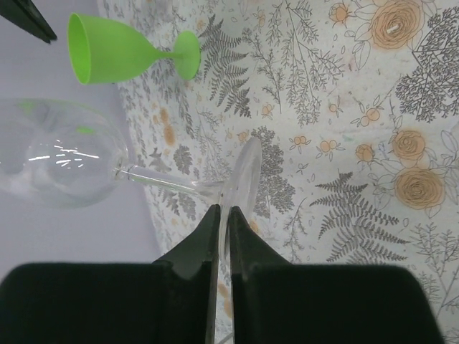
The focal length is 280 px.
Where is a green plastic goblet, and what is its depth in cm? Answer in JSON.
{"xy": [109, 51], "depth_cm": 33.9}
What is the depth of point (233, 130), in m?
0.416
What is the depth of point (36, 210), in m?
0.560
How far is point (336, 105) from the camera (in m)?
0.294
